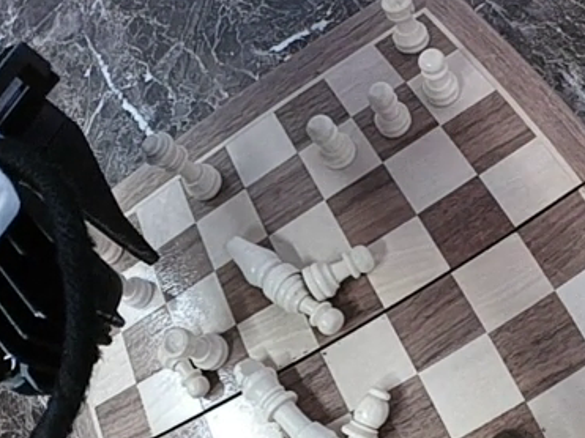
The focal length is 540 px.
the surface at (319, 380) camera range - 21.1 centimeters
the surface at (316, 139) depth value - 22.7 centimeters
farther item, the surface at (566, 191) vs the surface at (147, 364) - the surface at (147, 364)
